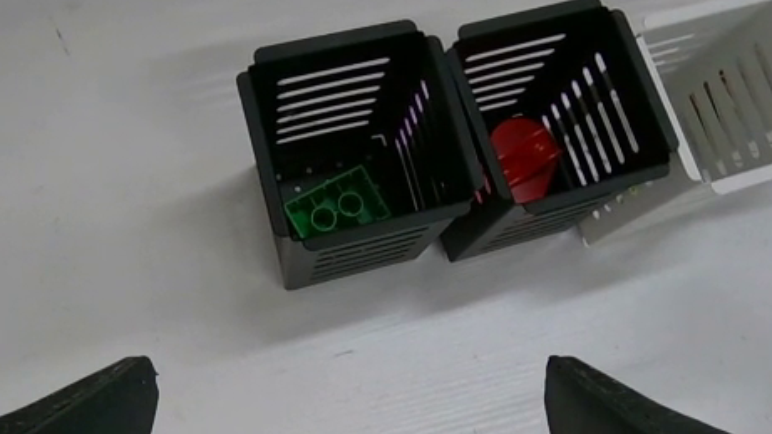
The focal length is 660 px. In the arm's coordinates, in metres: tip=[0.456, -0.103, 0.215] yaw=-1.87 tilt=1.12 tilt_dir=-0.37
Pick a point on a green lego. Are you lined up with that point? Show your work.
Green lego: at (345, 201)
Going straight down, the gripper lands at: (306, 417)
Gap right in the picture: about 0.018 m
Gap up in the picture: about 0.111 m
Picture right, in the arm's axes = (cos(yaw), sin(yaw)) = (cos(-1.87), sin(-1.87)) = (-0.295, -0.956)
Picture up, in the arm's axes = (-sin(yaw), cos(yaw)) = (0.956, -0.295)
Move = gap right * picture right + gap up * picture up = 0.018 * (-0.295, -0.956) + 0.111 * (0.956, -0.295) = (0.101, -0.050) m
Goal = tip + move = (0.456, -0.103) + (0.101, -0.050) = (0.557, -0.153) m
Length of the move = sqrt(0.101^2 + (-0.050)^2) = 0.113 m
Lined up (within 0.02 m)? 0.113 >= 0.02, so no
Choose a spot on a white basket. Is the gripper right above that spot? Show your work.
White basket: at (752, 114)
Going straight down, the gripper lands at: (306, 417)
Gap right in the picture: about 0.221 m
Gap up in the picture: about 0.147 m
Picture right, in the arm's axes = (cos(yaw), sin(yaw)) = (cos(-1.87), sin(-1.87)) = (-0.295, -0.956)
Picture up, in the arm's axes = (-sin(yaw), cos(yaw)) = (0.956, -0.295)
Move = gap right * picture right + gap up * picture up = 0.221 * (-0.295, -0.956) + 0.147 * (0.956, -0.295) = (0.075, -0.255) m
Goal = tip + move = (0.456, -0.103) + (0.075, -0.255) = (0.531, -0.358) m
Length of the move = sqrt(0.075^2 + (-0.255)^2) = 0.266 m
Lined up (within 0.02 m)? 0.266 >= 0.02, so no
